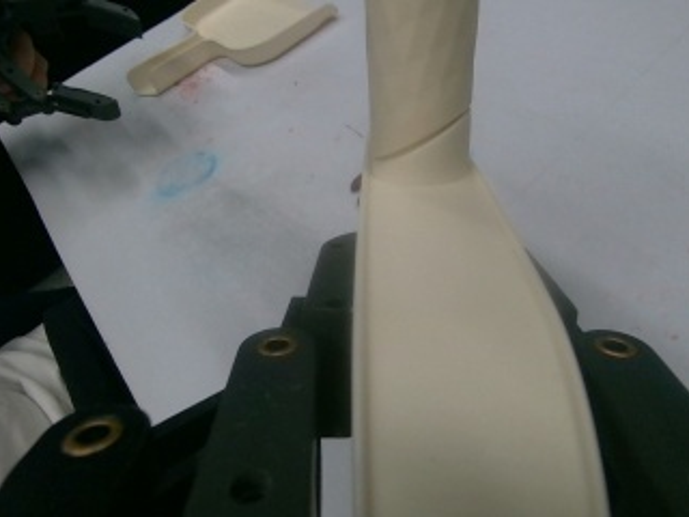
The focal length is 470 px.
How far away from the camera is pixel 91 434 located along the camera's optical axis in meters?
0.063

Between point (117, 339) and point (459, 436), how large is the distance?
0.266 m

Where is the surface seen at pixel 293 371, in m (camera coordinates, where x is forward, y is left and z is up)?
(0.067, 0.007, -0.016)

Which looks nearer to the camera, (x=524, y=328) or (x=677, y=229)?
(x=524, y=328)

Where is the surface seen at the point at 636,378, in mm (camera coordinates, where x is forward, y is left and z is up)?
(62, -41, -17)

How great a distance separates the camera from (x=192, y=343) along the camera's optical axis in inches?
10.28

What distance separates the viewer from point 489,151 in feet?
0.903

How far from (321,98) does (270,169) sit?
3.10 inches

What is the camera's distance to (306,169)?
321 mm

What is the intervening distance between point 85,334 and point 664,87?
1.363 feet

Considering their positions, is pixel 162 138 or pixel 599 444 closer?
pixel 599 444

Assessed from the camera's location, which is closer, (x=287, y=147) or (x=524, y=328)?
(x=524, y=328)

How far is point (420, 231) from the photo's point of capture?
91 mm

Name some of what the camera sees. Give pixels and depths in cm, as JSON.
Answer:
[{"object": "brush", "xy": [444, 324], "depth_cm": 7.5}, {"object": "dustpan", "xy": [240, 33], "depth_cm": 48.0}]

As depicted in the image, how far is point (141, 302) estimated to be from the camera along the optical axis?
0.964ft

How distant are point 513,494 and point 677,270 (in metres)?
0.191

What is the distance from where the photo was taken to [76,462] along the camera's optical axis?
0.188ft

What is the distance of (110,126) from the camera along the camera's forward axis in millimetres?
448
